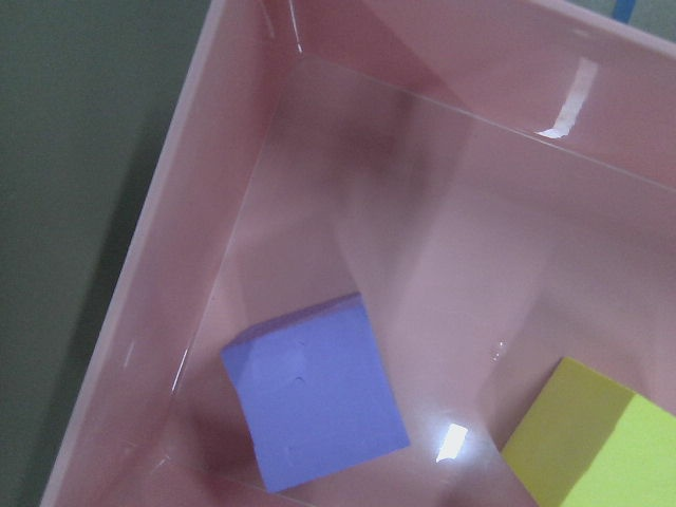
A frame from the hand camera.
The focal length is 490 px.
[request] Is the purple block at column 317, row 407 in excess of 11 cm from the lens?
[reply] Yep.
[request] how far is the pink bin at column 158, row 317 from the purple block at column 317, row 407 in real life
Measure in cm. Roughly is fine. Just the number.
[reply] 7
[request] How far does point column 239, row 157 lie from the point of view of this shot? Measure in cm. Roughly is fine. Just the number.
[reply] 22
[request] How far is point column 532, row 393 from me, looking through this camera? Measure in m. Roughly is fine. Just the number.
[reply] 0.26
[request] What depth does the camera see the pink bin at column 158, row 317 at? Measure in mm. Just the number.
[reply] 191
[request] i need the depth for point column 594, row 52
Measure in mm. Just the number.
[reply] 167
